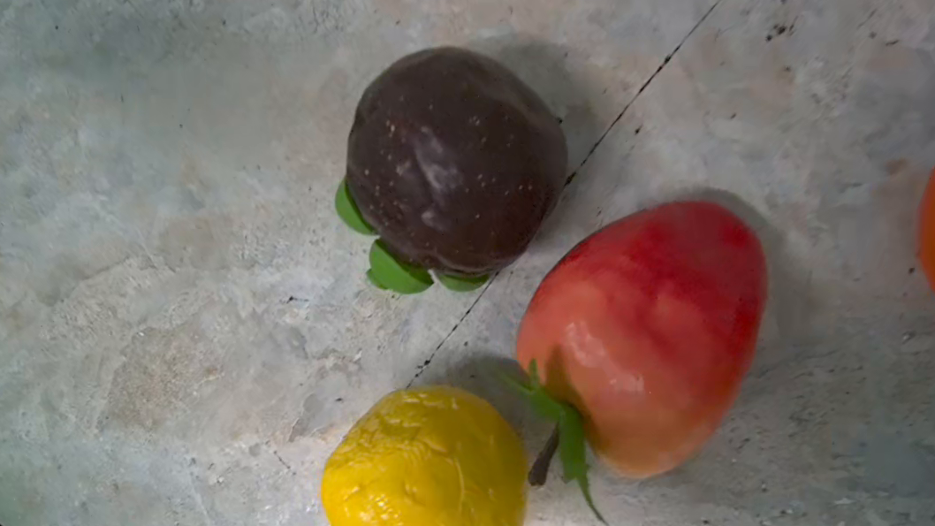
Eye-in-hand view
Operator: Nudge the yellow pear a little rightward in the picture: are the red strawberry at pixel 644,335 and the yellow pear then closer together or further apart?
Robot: Closer together
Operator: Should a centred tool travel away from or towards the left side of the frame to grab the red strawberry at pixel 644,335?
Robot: Away from
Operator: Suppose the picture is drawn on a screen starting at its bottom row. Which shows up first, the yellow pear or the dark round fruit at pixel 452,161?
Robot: The yellow pear
